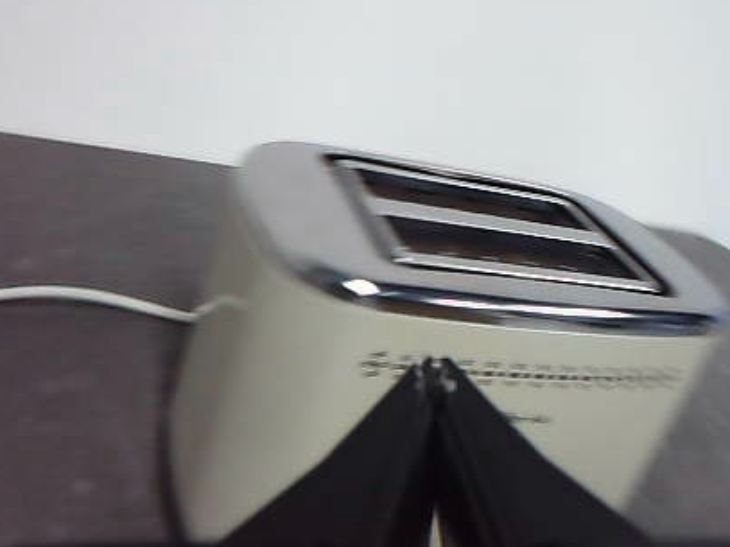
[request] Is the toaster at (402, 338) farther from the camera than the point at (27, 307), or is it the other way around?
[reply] The point at (27, 307)
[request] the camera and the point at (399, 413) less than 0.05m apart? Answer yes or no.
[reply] No
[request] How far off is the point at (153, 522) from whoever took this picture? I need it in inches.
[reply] ~16.8in
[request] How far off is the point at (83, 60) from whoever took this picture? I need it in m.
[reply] ~0.753m
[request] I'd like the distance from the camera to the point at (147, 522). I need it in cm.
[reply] ~42.6cm
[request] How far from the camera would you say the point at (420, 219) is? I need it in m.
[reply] ~0.382m
